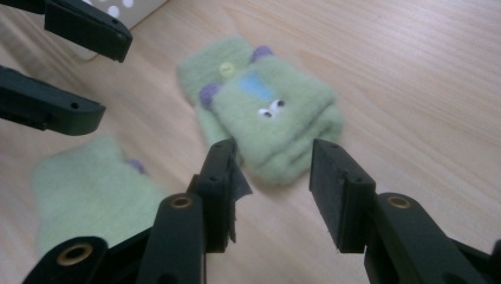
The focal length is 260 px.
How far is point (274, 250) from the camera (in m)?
0.141
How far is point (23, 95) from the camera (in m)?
0.099
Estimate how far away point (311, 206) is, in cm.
14.8
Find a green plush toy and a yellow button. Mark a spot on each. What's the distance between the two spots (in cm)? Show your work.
Green plush toy: at (98, 198), depth ≈ 16.7 cm
Yellow button: at (227, 68), depth ≈ 17.7 cm
Offset in the image plane ≈ 12.1 cm
Depth offset = 17.7 − 16.7 = 1.0 cm
Total distance = √(offset in the image plane² + depth offset²) = √(12.1² + 1.0²) = 12.1 cm
